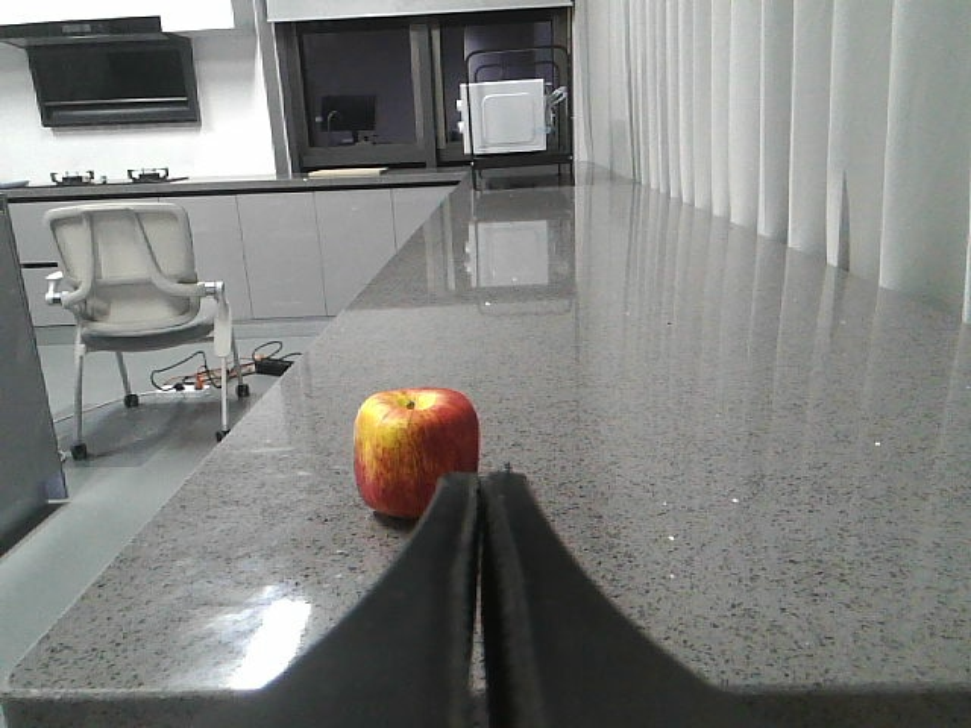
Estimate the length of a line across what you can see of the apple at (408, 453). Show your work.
Real span ~ 6.8 cm
Endpoints: (354, 453), (478, 453)
Span in the image = 478 - 354 = 124 px
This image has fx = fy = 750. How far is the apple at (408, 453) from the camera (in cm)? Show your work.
Distance = focal length * real span / span in the image = 750 * 6.8 / 124 = 41.1 cm
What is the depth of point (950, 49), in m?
0.78
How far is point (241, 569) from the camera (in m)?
0.36
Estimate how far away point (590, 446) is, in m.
0.49
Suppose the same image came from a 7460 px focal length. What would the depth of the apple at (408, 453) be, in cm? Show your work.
Distance = focal length * real span / span in the image = 7460 * 6.8 / 124 = 409.1 cm
